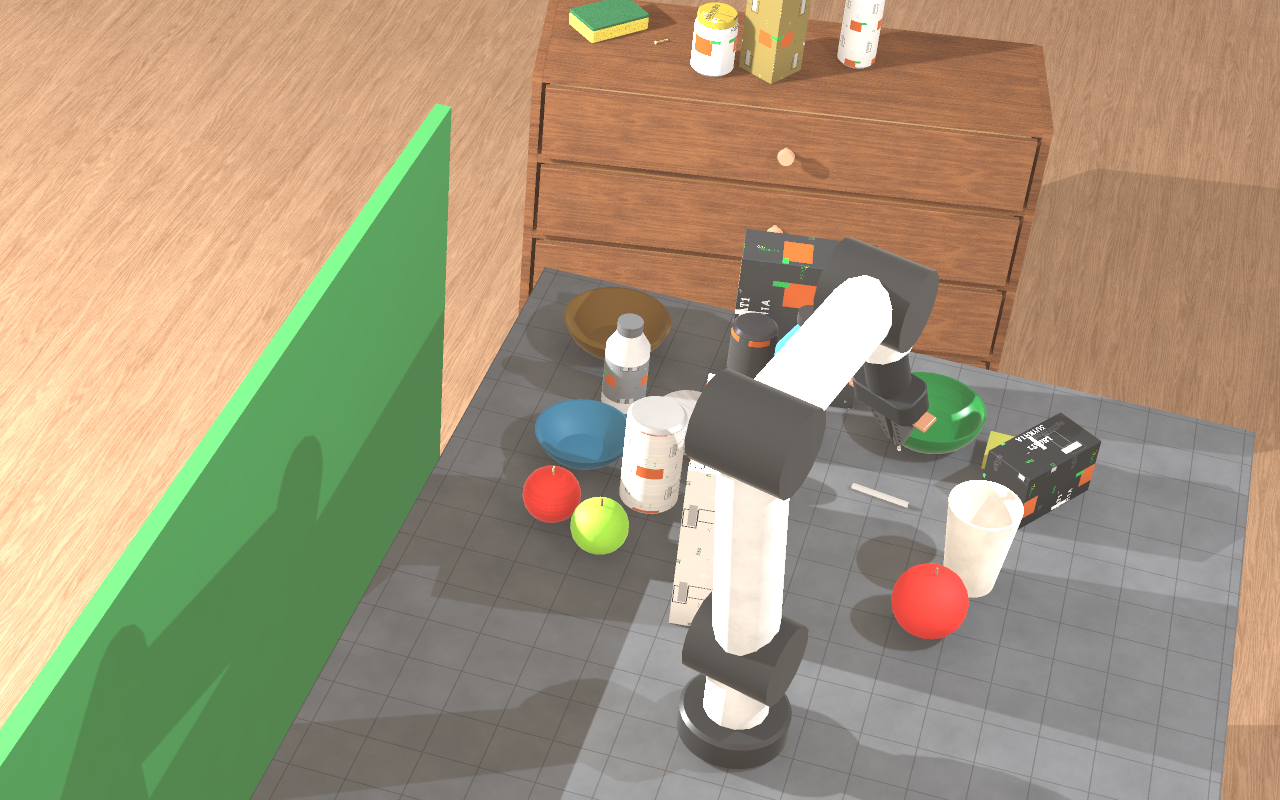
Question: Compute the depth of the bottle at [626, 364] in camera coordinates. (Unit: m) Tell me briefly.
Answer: That's 2.55 m.

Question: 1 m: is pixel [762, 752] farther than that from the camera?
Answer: Yes

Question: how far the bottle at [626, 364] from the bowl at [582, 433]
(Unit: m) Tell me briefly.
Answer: Around 0.09 m.

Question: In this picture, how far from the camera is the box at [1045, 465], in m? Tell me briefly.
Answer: Approximately 2.47 m.

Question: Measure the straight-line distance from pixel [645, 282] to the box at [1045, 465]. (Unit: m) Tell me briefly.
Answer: About 1.35 m apart.

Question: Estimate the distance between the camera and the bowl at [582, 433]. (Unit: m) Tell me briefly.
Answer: 2.55 m or so.

